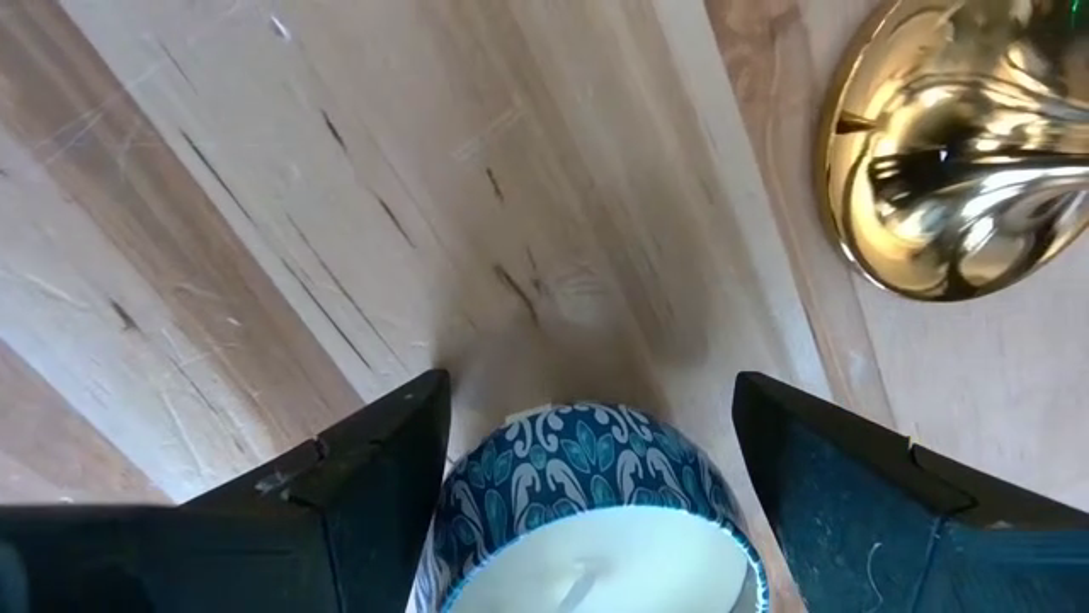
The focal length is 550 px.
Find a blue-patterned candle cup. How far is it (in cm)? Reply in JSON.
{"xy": [649, 533], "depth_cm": 9.3}
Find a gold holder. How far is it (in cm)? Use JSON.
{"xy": [955, 133], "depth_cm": 9.4}
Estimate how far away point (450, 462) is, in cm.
11.4
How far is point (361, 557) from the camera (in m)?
0.07
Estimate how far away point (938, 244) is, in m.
0.10
